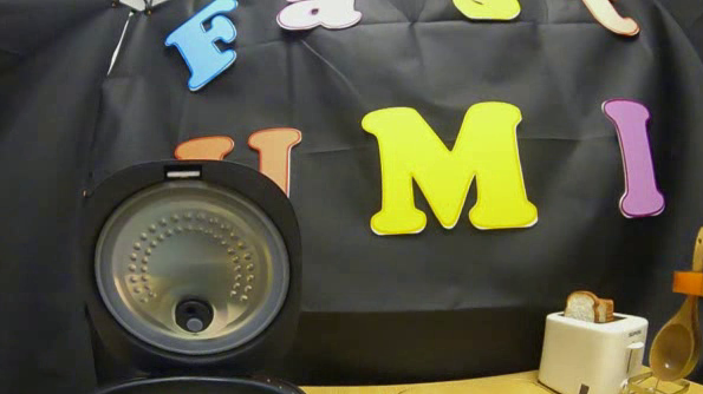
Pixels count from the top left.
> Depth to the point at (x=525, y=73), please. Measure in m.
0.743m
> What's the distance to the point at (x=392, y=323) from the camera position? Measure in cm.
68.9cm
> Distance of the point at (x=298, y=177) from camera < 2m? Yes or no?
Yes
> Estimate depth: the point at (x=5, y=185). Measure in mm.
618mm
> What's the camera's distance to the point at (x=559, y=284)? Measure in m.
0.654m
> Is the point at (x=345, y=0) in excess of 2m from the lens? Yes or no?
No
